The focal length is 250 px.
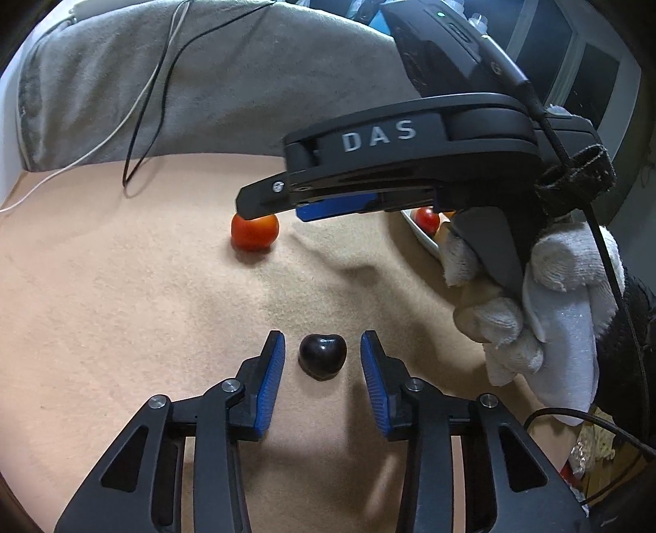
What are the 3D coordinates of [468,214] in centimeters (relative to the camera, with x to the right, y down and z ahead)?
(5.9, -2.3, 8.8)

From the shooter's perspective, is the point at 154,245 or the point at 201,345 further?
the point at 154,245

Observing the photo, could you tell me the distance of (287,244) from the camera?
185mm

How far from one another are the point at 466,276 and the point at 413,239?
0.148 m

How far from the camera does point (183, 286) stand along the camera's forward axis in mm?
137

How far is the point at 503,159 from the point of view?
0.049 meters

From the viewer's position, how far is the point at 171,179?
7.75 inches

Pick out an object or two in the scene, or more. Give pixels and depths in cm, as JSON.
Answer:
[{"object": "dark cherry", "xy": [323, 356], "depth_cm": 11.9}, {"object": "tan cloth", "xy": [123, 307], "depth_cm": 11.3}]

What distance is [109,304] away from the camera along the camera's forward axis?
0.109m

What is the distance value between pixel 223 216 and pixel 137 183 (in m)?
0.104

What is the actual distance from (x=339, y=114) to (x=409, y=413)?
11.58 inches

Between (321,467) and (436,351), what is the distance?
0.109 m

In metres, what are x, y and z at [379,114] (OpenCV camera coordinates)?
(0.016, -0.045, 0.060)

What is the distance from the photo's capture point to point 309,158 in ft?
0.242

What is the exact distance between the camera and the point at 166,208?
172 millimetres

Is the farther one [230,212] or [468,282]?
[230,212]

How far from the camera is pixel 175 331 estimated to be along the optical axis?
11.8cm

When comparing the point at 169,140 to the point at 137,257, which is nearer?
the point at 137,257
